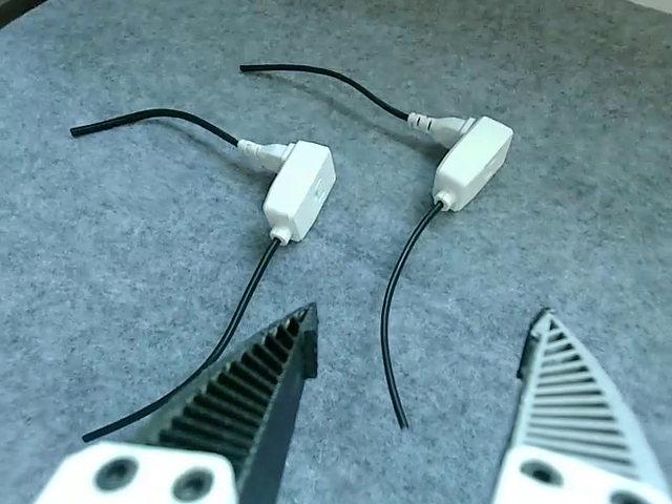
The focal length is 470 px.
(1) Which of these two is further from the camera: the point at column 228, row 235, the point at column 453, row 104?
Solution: The point at column 453, row 104 is deeper.
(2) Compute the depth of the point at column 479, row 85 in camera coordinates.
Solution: Around 31.6 centimeters.
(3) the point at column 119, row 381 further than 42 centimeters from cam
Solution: No.
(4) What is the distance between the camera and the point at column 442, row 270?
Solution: The point at column 442, row 270 sits about 24.8 centimeters away.
